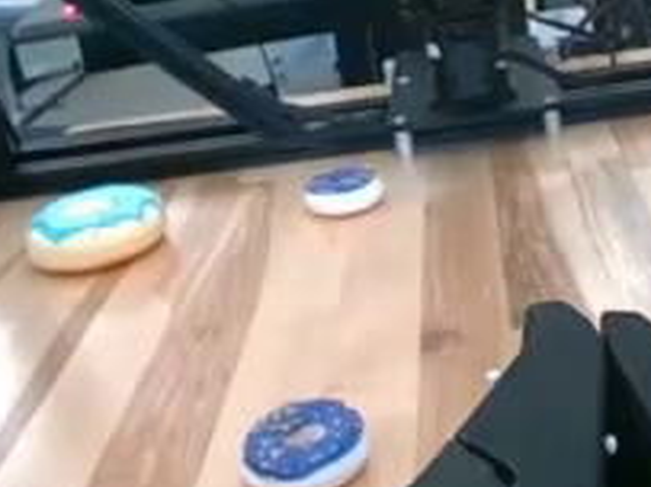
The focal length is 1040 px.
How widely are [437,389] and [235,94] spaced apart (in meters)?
0.371

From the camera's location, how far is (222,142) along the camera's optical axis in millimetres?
778

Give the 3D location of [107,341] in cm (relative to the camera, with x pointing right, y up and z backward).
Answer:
(-10.7, -4.8, -55.6)

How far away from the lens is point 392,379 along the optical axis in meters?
0.463

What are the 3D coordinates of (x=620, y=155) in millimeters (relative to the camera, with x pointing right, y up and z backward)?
(192, 57, -660)

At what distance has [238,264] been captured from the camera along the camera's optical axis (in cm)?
61.0

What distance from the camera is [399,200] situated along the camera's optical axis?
2.159 ft

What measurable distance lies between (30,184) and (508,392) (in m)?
0.746

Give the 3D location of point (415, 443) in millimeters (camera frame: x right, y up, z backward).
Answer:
(37, -78, -417)

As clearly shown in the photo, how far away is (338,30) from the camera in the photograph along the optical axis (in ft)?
3.761

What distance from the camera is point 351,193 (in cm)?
65.2

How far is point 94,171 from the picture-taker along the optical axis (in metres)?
0.792

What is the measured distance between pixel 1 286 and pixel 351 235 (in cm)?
20.5

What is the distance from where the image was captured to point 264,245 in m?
0.633

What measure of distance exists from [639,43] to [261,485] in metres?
0.568

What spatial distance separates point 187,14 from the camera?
1.088 metres
